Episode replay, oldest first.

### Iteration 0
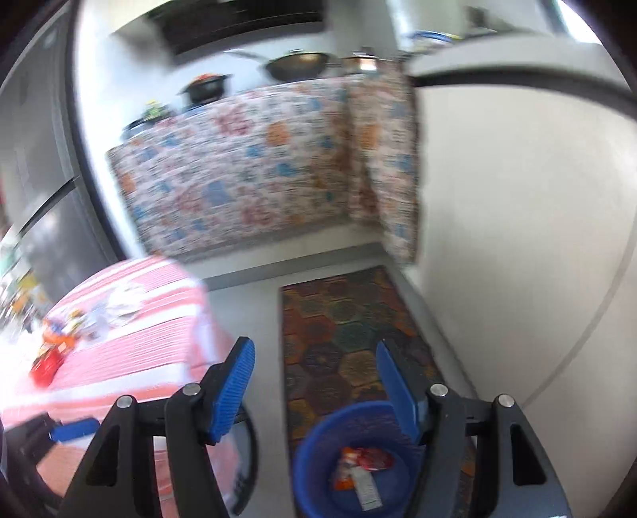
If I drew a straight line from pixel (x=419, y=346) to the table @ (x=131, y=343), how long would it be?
741 mm
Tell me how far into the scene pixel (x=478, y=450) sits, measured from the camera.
54 mm

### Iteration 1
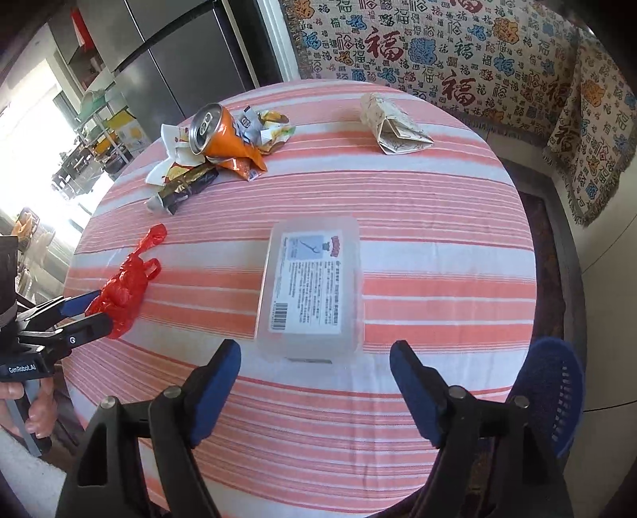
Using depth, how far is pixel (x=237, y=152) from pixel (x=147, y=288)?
163 mm
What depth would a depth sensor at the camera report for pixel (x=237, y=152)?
217 mm
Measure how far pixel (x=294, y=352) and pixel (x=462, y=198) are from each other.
192 mm
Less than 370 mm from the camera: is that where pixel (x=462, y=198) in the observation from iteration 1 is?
Yep
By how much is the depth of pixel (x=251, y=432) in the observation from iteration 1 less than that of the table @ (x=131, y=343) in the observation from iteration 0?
143 mm
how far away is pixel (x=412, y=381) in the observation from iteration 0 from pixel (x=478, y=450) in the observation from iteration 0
40 mm
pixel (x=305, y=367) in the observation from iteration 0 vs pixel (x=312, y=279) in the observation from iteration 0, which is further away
Pixel (x=312, y=279) in the observation from iteration 0
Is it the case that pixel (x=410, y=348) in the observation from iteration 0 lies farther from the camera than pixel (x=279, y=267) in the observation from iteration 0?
Nope
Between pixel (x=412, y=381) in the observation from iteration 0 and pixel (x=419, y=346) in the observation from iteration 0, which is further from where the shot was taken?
Pixel (x=419, y=346) in the observation from iteration 0
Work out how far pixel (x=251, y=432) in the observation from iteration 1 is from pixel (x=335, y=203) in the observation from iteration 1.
189 mm
